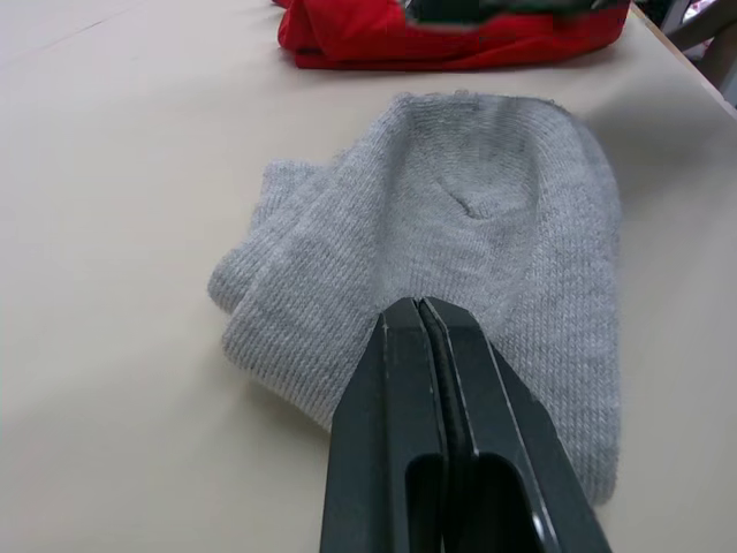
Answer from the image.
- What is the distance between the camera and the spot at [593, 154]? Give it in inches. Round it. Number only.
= 5
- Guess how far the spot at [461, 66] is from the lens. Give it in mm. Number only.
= 251
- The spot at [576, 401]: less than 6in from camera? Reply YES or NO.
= YES.
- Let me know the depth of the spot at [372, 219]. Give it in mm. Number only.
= 108
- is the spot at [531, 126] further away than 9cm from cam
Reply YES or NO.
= YES.
